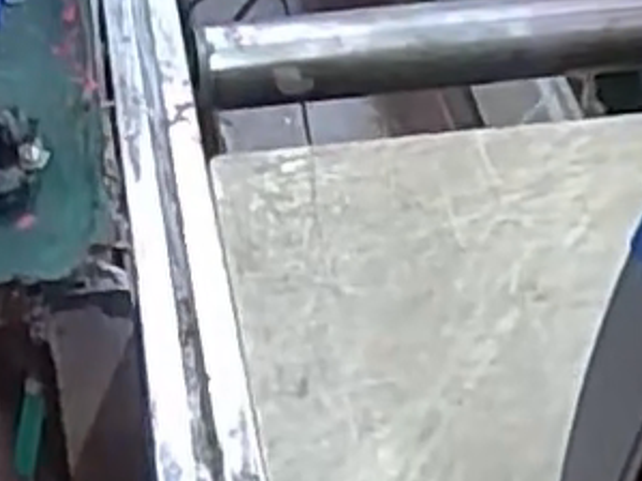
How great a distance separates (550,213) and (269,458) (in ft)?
0.615

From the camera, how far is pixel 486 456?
1.648 feet

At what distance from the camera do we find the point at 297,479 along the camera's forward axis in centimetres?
48.8

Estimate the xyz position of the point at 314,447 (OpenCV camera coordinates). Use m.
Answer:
(-0.003, 0.081, 0.499)

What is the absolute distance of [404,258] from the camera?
56.8cm

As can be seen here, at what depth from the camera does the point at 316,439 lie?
1.645 feet

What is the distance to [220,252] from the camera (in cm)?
56.1

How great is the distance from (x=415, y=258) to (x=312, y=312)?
0.058m

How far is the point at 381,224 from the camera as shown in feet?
1.894

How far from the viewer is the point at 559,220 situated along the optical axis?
0.589 metres

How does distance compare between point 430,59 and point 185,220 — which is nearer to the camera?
point 185,220

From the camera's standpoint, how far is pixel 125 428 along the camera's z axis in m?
0.615

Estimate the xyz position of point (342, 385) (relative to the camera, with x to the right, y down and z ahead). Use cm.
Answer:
(0.8, 5.9, 51.9)

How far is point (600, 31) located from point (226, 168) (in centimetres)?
25.4

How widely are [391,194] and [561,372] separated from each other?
114mm

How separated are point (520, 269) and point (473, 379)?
0.065 m

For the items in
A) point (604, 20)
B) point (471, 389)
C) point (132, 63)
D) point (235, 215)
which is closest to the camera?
point (471, 389)

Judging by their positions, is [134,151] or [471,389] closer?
[471,389]

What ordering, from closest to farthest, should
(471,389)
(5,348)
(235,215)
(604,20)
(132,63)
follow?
(471,389), (235,215), (132,63), (604,20), (5,348)

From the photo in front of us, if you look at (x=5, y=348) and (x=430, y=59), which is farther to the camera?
(x=5, y=348)

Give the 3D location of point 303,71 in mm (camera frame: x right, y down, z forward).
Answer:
(-9, -93, 684)

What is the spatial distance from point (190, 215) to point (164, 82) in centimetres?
9.1

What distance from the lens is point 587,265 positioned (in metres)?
0.570
